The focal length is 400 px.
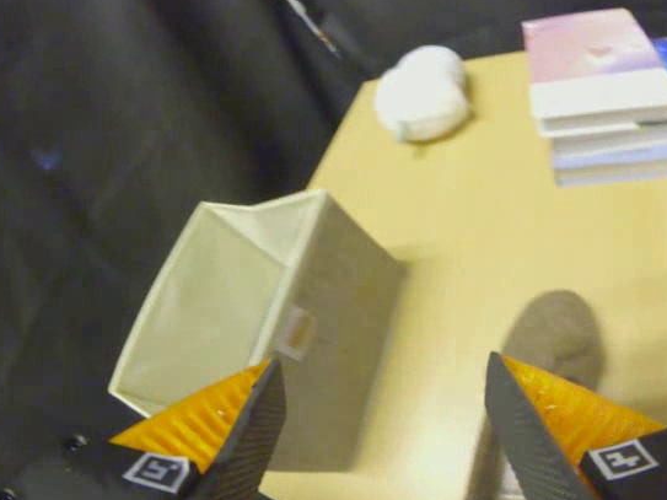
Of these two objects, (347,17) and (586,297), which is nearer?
(586,297)

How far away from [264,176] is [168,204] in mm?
219

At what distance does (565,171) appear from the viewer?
0.36 meters

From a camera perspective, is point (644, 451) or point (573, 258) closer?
point (644, 451)

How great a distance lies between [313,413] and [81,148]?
0.52 meters

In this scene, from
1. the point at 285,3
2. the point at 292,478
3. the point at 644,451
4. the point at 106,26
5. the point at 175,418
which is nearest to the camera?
the point at 644,451

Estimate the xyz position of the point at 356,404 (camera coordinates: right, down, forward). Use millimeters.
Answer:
(18, 167, 353)

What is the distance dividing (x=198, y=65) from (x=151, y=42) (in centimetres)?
11.0

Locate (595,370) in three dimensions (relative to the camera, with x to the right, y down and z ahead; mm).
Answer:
(206, 119, 264)

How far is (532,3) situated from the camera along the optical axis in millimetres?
541

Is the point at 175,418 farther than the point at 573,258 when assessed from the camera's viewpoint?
No

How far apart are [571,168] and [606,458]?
14.65 inches

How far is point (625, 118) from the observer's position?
28.2cm

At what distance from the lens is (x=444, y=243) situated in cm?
42.6

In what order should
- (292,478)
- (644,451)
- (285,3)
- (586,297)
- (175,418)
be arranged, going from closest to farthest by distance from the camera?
(644,451) → (175,418) → (586,297) → (292,478) → (285,3)

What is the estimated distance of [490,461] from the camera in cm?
26.8

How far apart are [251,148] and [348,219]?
0.51 meters

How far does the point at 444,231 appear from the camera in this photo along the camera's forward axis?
435 mm

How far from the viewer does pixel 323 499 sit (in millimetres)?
325

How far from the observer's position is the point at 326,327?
12.15 inches

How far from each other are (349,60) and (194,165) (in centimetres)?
46.3

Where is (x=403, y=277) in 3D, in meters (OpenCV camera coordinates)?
(0.075, 0.034, 0.433)

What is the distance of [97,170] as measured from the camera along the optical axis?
0.53 m
